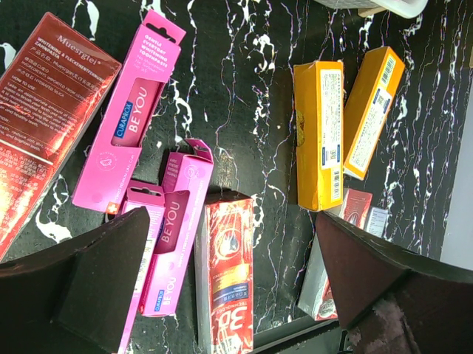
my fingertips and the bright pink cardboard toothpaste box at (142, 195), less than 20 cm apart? yes
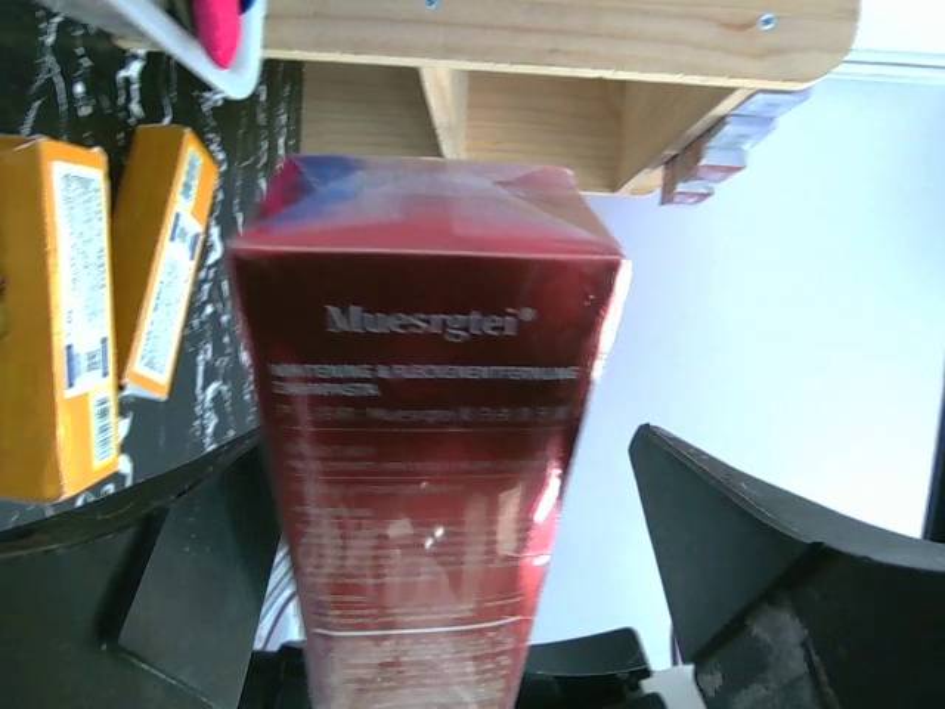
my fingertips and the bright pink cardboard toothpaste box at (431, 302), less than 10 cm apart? yes
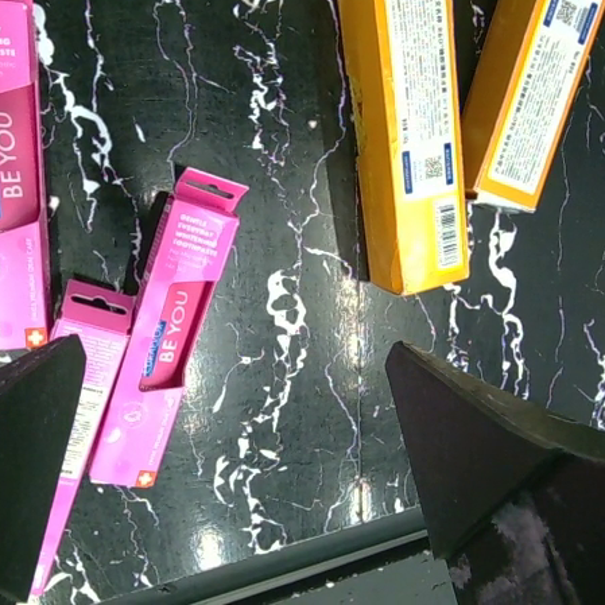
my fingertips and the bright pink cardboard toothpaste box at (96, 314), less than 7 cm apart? no
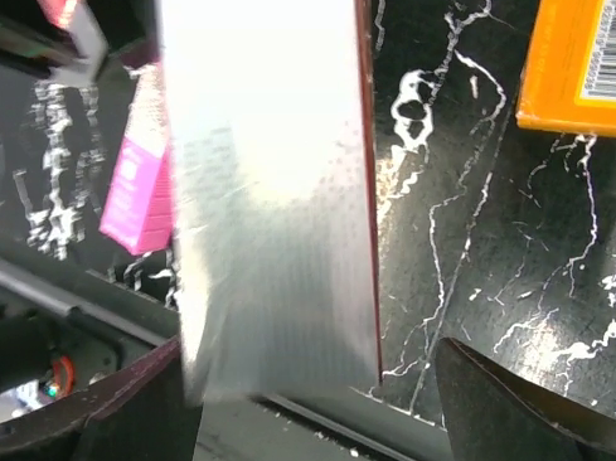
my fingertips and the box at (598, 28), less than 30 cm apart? yes
